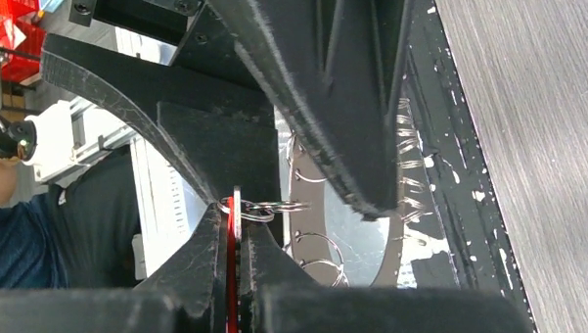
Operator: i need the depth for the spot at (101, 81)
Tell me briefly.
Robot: The estimated depth of the spot at (101, 81) from the camera is 15.0 centimetres.
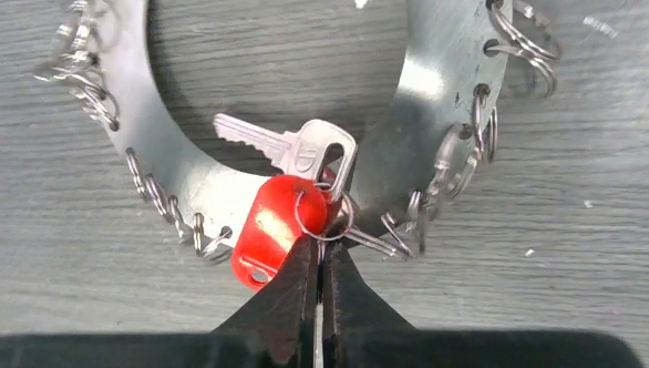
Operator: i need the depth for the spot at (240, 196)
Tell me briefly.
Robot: The estimated depth of the spot at (240, 196) from the camera is 16.9 centimetres.
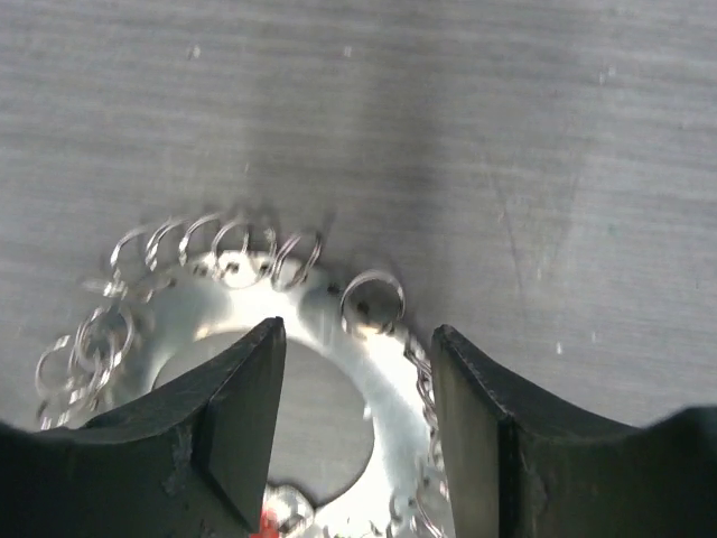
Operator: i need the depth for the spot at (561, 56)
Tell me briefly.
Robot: The estimated depth of the spot at (561, 56) from the camera is 13.2 centimetres.
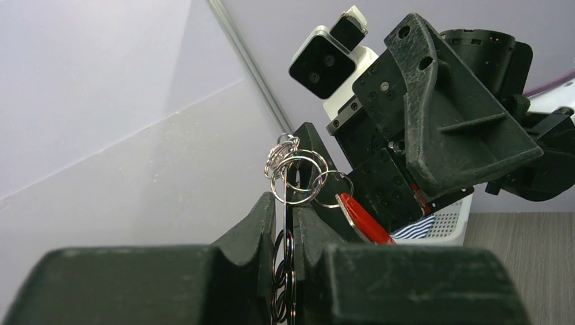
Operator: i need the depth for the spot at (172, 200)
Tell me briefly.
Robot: The estimated depth of the spot at (172, 200) from the camera is 75.5 centimetres.
